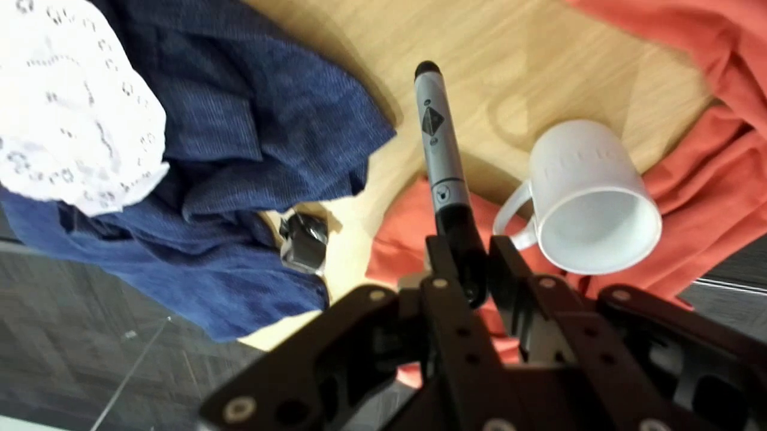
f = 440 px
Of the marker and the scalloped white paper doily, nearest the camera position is the marker.
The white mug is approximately 118 mm in width.
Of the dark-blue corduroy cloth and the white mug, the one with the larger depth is the dark-blue corduroy cloth.
